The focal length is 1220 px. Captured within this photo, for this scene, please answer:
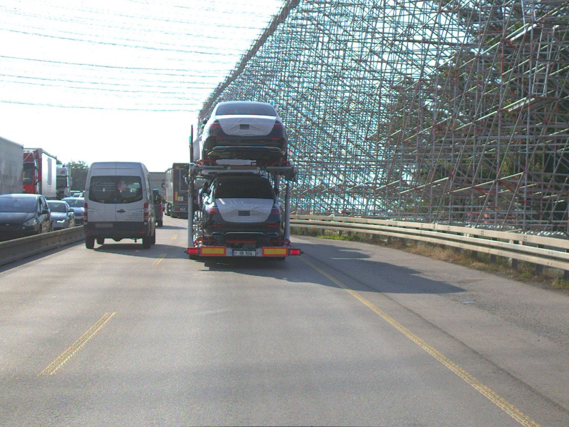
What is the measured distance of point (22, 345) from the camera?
1283cm

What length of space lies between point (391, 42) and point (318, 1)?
18.9 m

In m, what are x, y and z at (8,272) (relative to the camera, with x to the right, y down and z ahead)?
(-5.67, 1.21, 25.02)

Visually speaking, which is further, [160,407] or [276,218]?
[276,218]

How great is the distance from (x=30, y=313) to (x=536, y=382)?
25.8ft

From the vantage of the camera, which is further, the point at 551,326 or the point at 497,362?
the point at 551,326

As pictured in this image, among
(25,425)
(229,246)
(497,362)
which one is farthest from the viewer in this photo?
(229,246)

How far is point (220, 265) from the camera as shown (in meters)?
26.6

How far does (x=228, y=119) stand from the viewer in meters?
26.6

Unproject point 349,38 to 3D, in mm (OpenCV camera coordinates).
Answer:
(3516, -9364, 65889)

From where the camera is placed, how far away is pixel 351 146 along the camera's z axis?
62.9 m

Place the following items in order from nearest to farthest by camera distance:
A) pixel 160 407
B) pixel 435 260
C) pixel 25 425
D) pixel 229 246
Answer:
1. pixel 25 425
2. pixel 160 407
3. pixel 229 246
4. pixel 435 260

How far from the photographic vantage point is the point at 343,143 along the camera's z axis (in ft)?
214

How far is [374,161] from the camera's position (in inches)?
2359

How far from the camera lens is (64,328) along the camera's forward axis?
1451 cm

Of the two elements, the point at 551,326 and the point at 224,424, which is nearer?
the point at 224,424

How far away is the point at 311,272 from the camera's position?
2679 cm

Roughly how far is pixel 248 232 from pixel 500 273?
18.6ft

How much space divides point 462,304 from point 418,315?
2.21 metres

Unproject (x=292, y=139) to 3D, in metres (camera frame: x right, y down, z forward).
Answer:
(0.17, -1.59, 26.35)

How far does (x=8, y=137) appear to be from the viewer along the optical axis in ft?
164

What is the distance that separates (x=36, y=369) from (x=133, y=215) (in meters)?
24.5

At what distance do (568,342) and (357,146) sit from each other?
1939 inches
